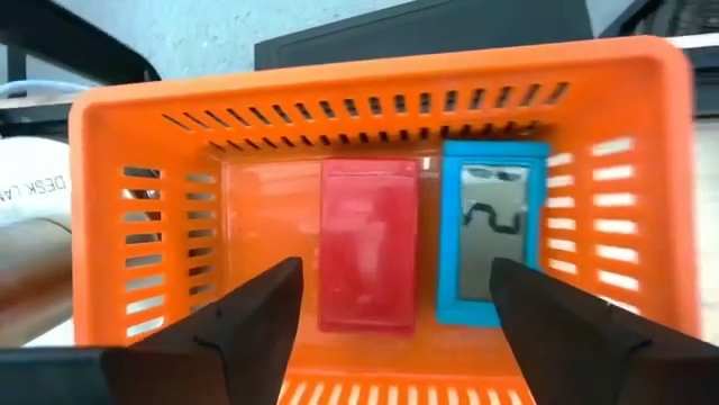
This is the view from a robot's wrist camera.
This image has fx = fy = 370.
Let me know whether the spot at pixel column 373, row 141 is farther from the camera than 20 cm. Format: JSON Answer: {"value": false}
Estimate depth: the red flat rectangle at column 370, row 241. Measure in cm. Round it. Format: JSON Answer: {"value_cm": 12}
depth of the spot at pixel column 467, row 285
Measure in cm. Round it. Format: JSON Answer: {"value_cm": 12}
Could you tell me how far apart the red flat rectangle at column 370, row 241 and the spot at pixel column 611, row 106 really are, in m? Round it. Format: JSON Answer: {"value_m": 0.08}
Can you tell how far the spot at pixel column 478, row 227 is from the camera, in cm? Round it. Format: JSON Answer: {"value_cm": 12}
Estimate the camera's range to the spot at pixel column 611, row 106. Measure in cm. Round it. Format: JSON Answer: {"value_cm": 9}
